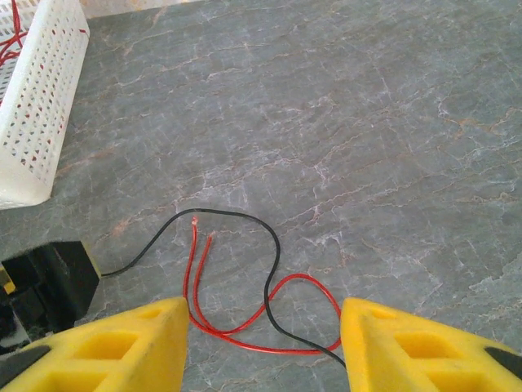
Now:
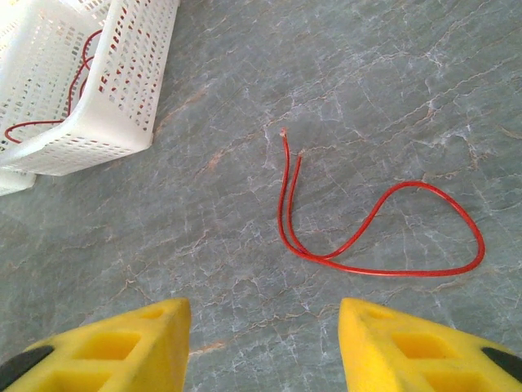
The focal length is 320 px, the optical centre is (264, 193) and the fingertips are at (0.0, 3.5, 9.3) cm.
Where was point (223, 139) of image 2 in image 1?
[132, 206]
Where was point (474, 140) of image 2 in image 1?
[343, 244]
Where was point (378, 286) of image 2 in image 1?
[270, 361]
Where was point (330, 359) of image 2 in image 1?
out of view
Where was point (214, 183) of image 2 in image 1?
[118, 252]
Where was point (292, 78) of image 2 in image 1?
[205, 159]
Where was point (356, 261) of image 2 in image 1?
[254, 339]
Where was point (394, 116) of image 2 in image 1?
[289, 214]
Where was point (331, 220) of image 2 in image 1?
[234, 300]
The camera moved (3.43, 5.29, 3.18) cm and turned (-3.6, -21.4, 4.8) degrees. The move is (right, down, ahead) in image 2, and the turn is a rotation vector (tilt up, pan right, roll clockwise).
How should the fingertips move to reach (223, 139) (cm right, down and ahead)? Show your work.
Same point in image 1: (132, 206)
Lens distortion: small
Without the rotation = (132, 206) rotated by (3.6, 21.4, -4.8) degrees = (259, 191)
Shift in y = 191 - 139 = 52 px
Pixels from centre = 191 - 193 = -2 px
Depth = (focal length * move down - pixels from centre * move ahead) / shift = (320 * 5.29 - (-2) * 3.18) / 52 = (1692.8 - (-6.36)) / 52 = 1699.16 / 52 = 32.7 cm
Right of the camera = (x - centre x) * depth / focal length = (223 - 264) * 32.7 / 320 = -4.2 cm
Down from the camera = (y - centre y) * depth / focal length = (139 - 193) * 32.7 / 320 = -5.5 cm
From the fingertips = (right, down, depth) - fingertips = (-4.2, -5.5, 32.7) - (0.0, 3.5, 9.3) = (-4.2, -9.0, 23.4) cm
Between the fingers? no
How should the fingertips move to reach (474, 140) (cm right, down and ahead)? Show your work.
Same point in image 1: (343, 244)
Lens distortion: small
Without the rotation = (343, 244) rotated by (3.6, 21.4, -4.8) degrees = (493, 217)
Shift in y = 217 - 140 = 77 px
Pixels from centre = 217 - 193 = 24 px
Depth = (focal length * move down - pixels from centre * move ahead) / shift = (320 * 5.29 - 24 * 3.18) / 77 = (1692.8 - 76.32) / 77 = 1616.48 / 77 = 21.0 cm
Right of the camera: about 14.0 cm
Down from the camera: about -3.5 cm
From the fingertips = (right, down, depth) - fingertips = (14.0, -3.5, 21.0) - (0.0, 3.5, 9.3) = (14.0, -7.0, 11.7) cm
Between the fingers? no
